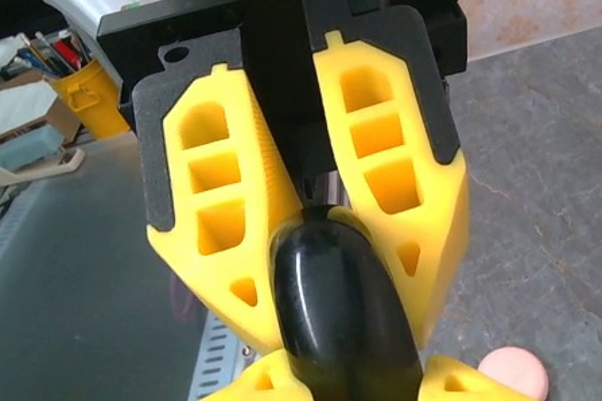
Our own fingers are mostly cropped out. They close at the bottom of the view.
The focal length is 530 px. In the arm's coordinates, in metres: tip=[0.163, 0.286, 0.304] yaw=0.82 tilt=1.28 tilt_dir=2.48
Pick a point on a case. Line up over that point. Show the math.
Case: pixel (345, 342)
Where the gripper would land: (377, 387)
Offset right in the picture ≈ 0.001 m
Offset up in the picture ≈ -0.002 m
Picture right, in the arm's axes = (cos(yaw), sin(yaw)) = (cos(0.82), sin(0.82)) = (0.682, 0.731)
Picture up, in the arm's axes = (-sin(yaw), cos(yaw)) = (-0.731, 0.682)
Move = offset right * picture right + offset up * picture up = 0.001 * (0.682, 0.731) + (-0.002) * (-0.731, 0.682) = (0.002, -0.001) m
Goal = tip + move = (0.163, 0.286) + (0.002, -0.001) = (0.165, 0.285) m
Length of the move = sqrt(0.002^2 + (-0.001)^2) = 0.002 m
Already lined up (within 0.02 m)? 0.002 < 0.02, so yes
